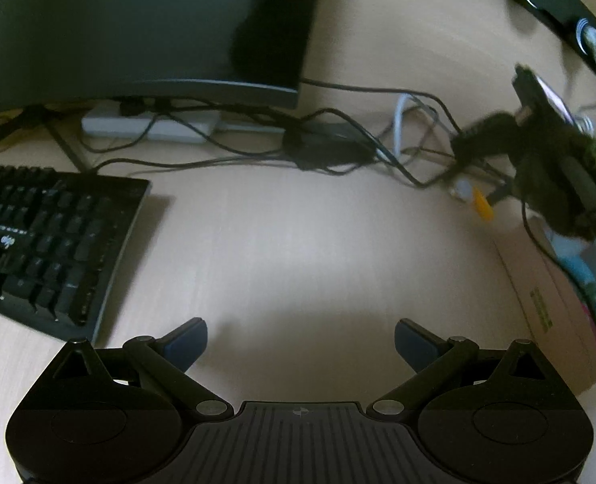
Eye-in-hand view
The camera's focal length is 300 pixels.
Operator: Locate a black keyboard with one point.
Robot: x=50, y=244
Operator: What depth would a depth sensor at the camera report for the surface at x=476, y=95?
Robot: It's about 32.7 cm away.
Operator: Measure how far the dark monitor near x=138, y=35 and the surface at x=95, y=359 are from each other.
Robot: About 23.6 cm apart.
